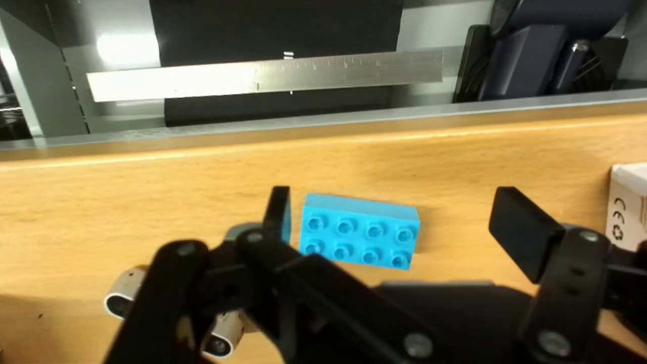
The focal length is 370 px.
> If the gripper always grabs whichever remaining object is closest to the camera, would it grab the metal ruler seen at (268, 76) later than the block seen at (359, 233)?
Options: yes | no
yes
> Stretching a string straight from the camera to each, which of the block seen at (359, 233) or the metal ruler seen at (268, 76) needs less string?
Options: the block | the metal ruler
the block
